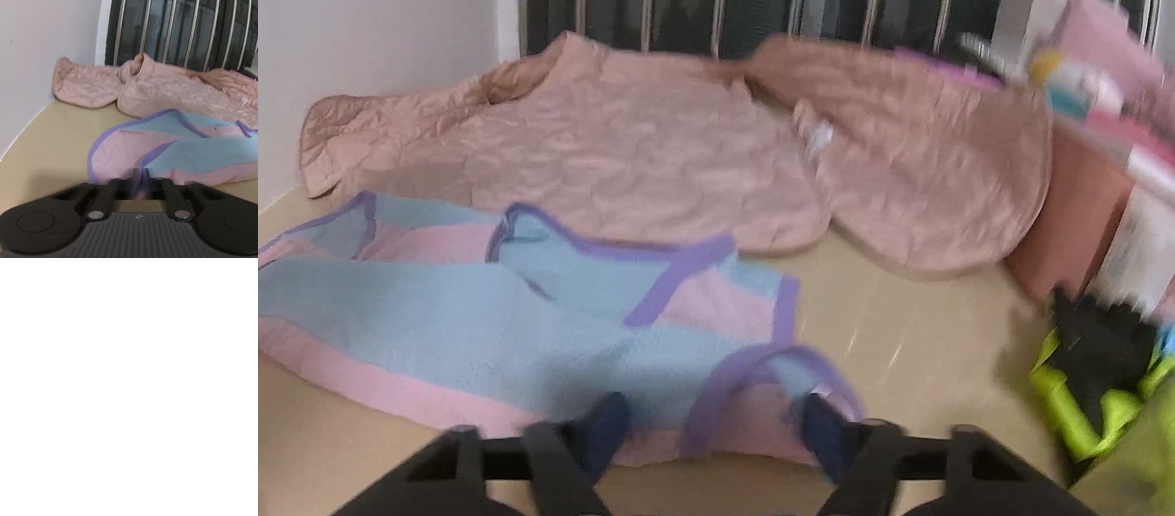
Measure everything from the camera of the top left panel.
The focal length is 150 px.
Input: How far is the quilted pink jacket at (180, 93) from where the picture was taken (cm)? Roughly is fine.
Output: 45 centimetres or so.
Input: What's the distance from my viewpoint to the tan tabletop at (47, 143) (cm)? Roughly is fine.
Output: The depth is 21 centimetres.
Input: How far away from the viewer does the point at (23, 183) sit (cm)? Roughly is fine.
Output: 14 centimetres or so.
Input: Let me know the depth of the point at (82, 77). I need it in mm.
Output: Close to 463 millimetres.
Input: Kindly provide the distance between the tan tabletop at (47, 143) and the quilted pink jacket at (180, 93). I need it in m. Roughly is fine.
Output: Looks like 0.40 metres.
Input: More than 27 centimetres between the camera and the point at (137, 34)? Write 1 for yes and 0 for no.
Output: 1
